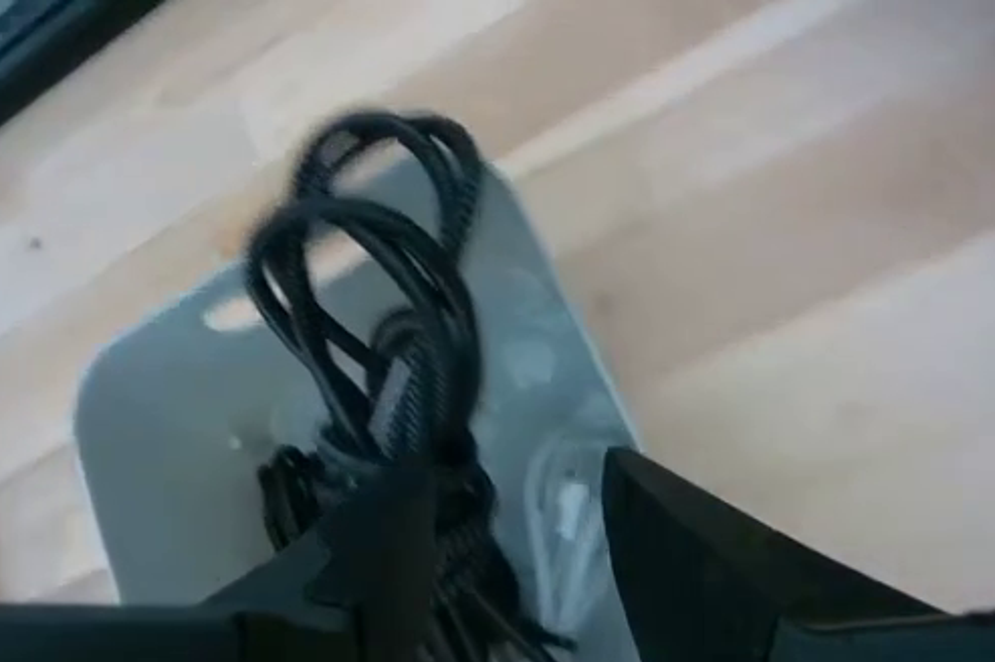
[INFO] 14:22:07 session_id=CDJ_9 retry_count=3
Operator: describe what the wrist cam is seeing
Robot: A gripper is over a light grey container holding bundled black cables and a clear or white item, on a light wooden surface.
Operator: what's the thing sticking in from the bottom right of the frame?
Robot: It's a dark gripper finger.
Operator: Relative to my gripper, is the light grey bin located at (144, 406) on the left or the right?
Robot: left
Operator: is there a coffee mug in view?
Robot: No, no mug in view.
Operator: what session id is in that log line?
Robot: CDJ_9
